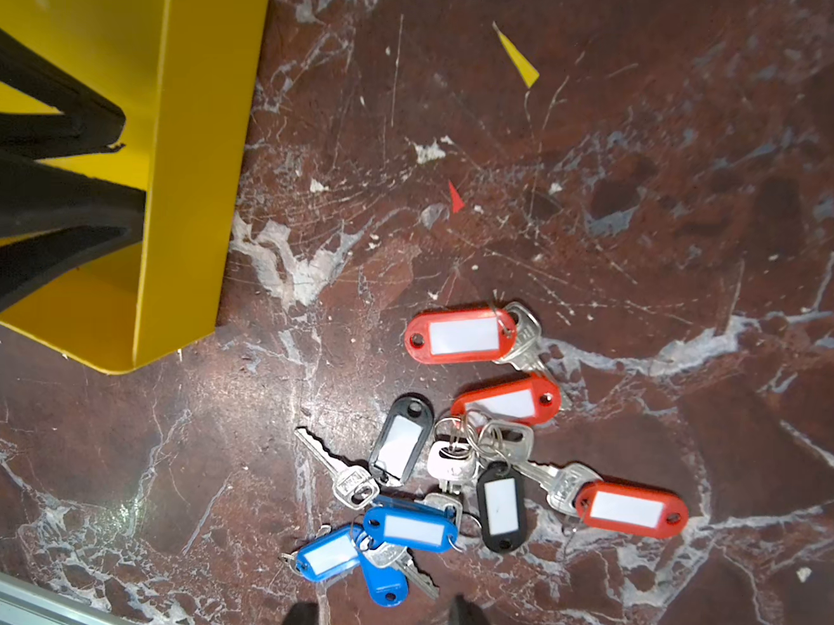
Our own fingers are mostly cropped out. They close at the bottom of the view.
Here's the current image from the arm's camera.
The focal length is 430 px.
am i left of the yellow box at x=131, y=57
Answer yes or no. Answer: No
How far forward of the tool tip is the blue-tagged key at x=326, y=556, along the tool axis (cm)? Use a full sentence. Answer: The gripper's remaining advance to be level with the blue-tagged key at x=326, y=556 is 11.3 centimetres.
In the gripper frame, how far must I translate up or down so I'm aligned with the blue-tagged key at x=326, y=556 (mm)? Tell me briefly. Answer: Go 108 millimetres down.
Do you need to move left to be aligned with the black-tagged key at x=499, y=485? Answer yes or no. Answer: No
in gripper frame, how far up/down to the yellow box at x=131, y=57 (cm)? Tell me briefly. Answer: Move 12.0 centimetres up.
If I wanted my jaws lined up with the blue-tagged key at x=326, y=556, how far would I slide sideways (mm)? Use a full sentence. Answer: The horizontal offset in the image from the tool tip to the blue-tagged key at x=326, y=556 is 33 millimetres to the left.
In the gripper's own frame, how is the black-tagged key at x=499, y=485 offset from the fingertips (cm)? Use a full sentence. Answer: Move 5.6 centimetres to the right, 4.9 centimetres down and 10.1 centimetres forward.
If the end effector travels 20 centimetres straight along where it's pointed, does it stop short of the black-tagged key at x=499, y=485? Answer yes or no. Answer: No
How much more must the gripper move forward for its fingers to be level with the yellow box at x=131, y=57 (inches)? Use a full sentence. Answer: The remaining forward travel before the fingers are even with the yellow box at x=131, y=57 is 6.2 inches.
